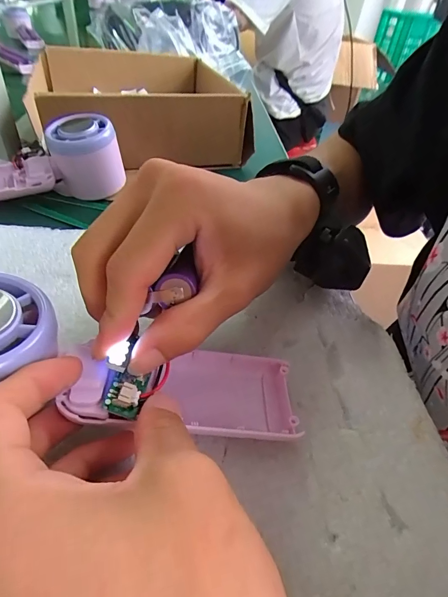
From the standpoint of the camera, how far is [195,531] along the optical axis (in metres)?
0.083

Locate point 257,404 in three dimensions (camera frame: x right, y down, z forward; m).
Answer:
(0.017, 0.053, 0.180)

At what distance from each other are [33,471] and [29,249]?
0.200 metres

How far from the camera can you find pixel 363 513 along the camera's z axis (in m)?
0.149

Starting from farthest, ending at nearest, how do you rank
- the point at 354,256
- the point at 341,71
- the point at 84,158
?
1. the point at 341,71
2. the point at 84,158
3. the point at 354,256

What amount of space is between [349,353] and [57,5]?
221.9cm

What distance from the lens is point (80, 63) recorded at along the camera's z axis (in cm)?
47.0

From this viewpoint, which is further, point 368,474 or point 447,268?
point 447,268

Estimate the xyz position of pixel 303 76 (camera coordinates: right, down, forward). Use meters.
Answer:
(0.249, -0.693, 1.126)

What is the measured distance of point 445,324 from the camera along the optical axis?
0.643 feet

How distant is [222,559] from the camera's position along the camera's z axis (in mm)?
79

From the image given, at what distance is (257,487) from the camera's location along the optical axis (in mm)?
156

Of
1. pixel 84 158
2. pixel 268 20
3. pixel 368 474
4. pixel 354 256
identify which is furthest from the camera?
pixel 268 20

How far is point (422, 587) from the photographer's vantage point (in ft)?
0.436

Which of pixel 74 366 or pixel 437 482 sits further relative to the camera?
pixel 437 482

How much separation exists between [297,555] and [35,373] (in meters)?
0.119

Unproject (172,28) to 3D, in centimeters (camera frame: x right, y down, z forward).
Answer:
(-7.2, -37.6, 50.2)

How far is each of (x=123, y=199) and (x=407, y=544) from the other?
178mm

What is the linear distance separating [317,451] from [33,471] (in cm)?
12.4

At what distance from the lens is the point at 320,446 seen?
17.0 centimetres

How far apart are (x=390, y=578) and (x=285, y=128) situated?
1297 mm

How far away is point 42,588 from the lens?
2.77 inches

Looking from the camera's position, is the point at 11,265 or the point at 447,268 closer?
the point at 447,268
